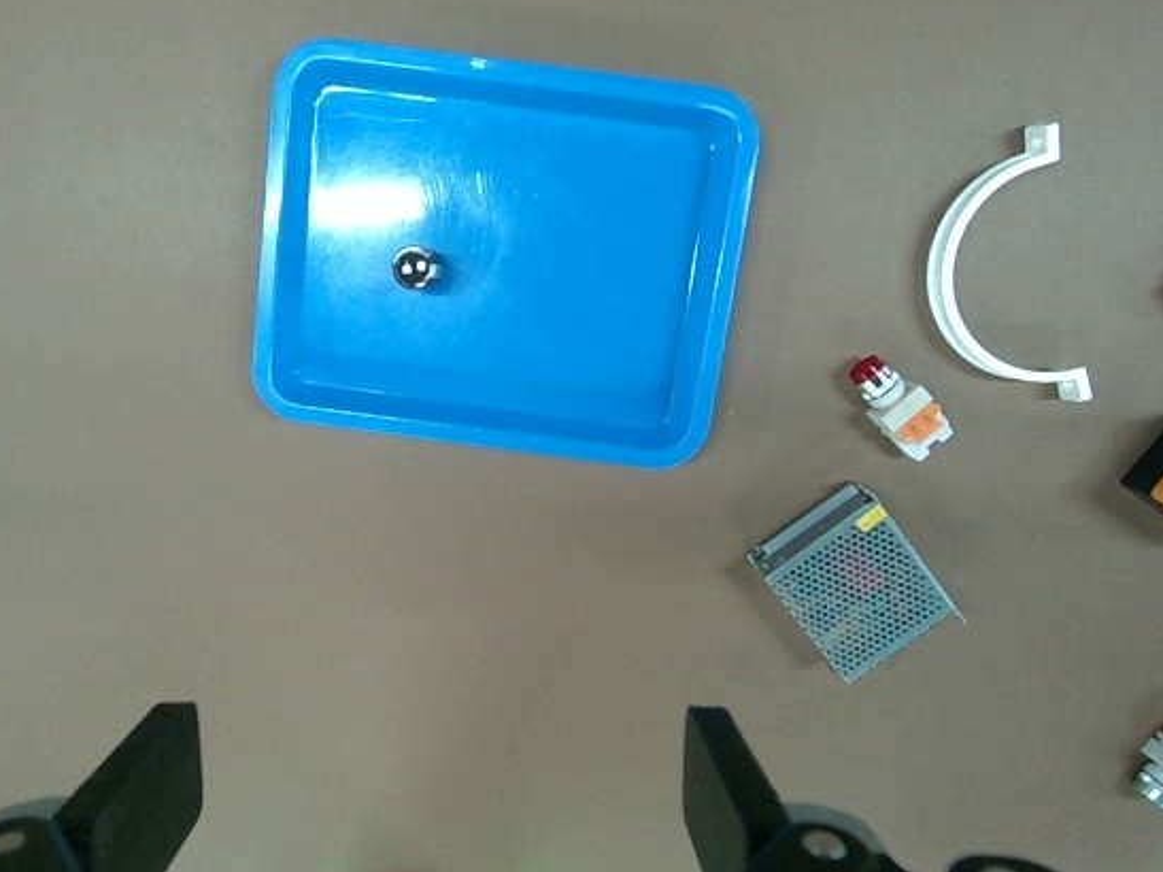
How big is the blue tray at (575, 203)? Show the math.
Physical span ≈ 33.3 cm
Edges: (263, 223), (734, 284)
Span in the image = √((734 − 263)² + (284 − 223)²) = 475 px
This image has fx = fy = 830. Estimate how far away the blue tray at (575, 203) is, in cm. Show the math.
Distance = focal length × physical span ÷ span in the image = 830 × 33.3 ÷ 475 = 58.2 cm
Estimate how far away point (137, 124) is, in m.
0.593
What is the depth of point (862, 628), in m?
0.613
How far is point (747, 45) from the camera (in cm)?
57.3
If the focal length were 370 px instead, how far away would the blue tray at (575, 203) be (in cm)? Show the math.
Distance = focal length × physical span ÷ span in the image = 370 × 33.3 ÷ 475 = 25.9 cm
